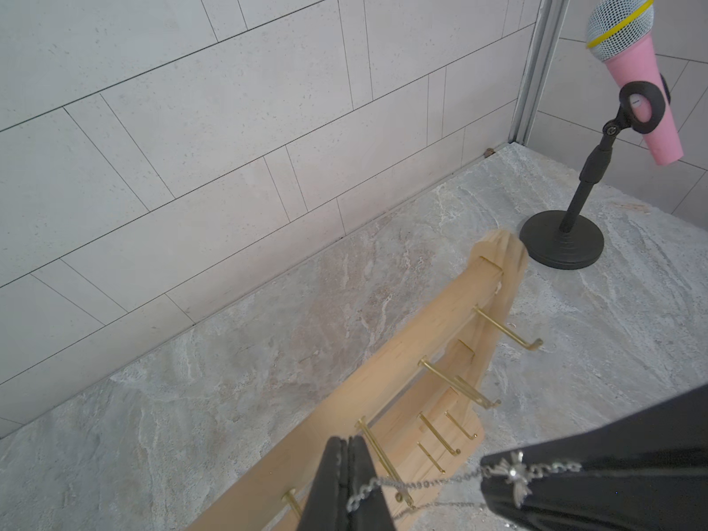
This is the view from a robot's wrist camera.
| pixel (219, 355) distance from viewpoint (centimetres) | 45.8 |
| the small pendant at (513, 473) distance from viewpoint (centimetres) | 8.6 |
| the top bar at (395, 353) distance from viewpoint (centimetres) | 13.7 |
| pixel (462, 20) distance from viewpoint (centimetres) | 47.5 |
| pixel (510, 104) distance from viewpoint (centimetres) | 62.9 |
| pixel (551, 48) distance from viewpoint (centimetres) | 55.6 |
